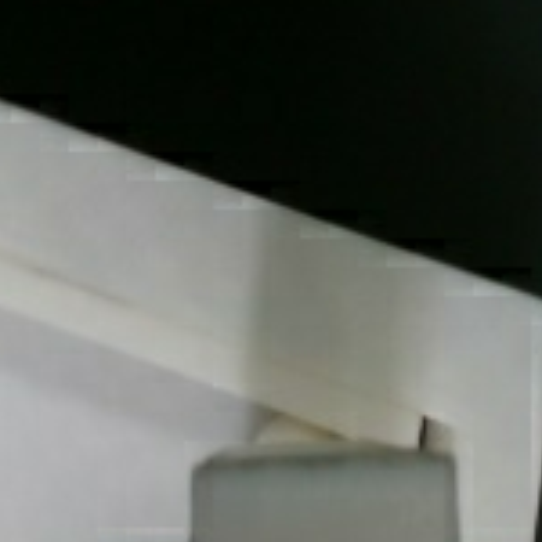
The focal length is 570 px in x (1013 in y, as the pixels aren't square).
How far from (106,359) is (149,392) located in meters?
0.013

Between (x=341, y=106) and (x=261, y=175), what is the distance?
0.079 ft

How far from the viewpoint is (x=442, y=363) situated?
0.423 ft

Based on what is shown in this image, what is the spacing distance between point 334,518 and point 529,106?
4.41 inches

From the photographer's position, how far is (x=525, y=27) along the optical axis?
0.153 metres

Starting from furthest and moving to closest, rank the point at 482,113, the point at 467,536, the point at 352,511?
the point at 482,113, the point at 467,536, the point at 352,511

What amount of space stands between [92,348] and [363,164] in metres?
0.081

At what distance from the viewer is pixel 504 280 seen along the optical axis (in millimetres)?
154

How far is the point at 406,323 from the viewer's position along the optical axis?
0.424 feet

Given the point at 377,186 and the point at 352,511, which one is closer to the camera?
the point at 352,511

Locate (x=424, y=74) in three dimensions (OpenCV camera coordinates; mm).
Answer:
(42, -30, 155)

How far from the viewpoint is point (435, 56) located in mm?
155

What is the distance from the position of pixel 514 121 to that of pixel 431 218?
2.6 cm

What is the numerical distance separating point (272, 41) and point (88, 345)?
0.070 metres

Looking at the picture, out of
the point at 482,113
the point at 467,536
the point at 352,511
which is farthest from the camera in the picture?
the point at 482,113

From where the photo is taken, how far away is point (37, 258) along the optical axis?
136mm

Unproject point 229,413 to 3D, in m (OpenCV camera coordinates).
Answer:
(-0.012, 0.022, 0.158)

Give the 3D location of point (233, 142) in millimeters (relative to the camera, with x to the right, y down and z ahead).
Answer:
(-10, -20, 158)

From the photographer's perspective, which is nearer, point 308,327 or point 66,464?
point 308,327

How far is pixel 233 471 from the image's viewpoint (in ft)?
0.230

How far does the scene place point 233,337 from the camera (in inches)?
5.21

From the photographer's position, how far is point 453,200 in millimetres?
154

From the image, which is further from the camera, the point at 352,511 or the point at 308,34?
the point at 308,34
